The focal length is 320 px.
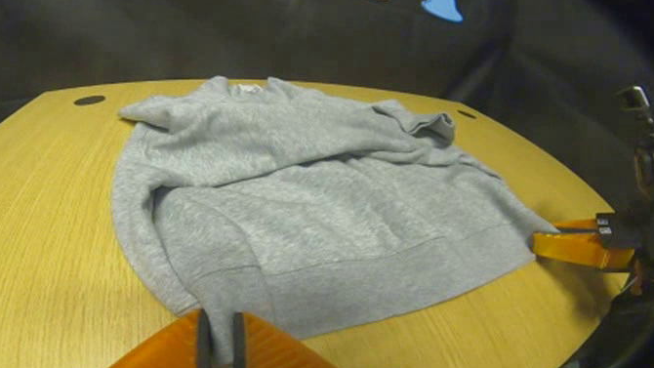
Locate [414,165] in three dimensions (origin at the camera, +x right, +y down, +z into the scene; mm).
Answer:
(107, -26, 369)

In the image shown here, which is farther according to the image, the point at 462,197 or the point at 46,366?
the point at 462,197

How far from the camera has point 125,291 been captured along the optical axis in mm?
134

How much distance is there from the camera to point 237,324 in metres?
0.12

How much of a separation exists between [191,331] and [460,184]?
0.33 metres

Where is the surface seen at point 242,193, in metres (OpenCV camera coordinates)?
(-0.064, 0.008, 0.230)

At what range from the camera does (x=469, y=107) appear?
35.97 inches

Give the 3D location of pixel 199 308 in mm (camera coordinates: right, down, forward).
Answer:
(-56, 66, 125)

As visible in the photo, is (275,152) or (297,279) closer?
(297,279)

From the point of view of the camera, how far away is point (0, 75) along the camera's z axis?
33.2cm

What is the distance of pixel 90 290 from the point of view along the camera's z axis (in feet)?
0.41

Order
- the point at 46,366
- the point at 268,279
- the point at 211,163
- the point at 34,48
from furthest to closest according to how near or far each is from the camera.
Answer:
the point at 34,48
the point at 211,163
the point at 268,279
the point at 46,366

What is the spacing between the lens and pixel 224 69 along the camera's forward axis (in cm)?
62.2

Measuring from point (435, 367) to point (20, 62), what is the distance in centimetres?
79.9

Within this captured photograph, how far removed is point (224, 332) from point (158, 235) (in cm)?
8.8

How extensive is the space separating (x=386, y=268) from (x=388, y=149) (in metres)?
0.20

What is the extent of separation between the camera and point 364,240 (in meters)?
0.22

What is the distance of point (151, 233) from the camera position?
0.16 metres

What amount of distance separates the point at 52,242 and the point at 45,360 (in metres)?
0.10

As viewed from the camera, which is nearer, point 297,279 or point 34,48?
point 297,279

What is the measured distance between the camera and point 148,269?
5.71 inches

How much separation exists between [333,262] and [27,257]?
7.91 inches

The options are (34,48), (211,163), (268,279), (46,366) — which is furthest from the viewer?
(34,48)
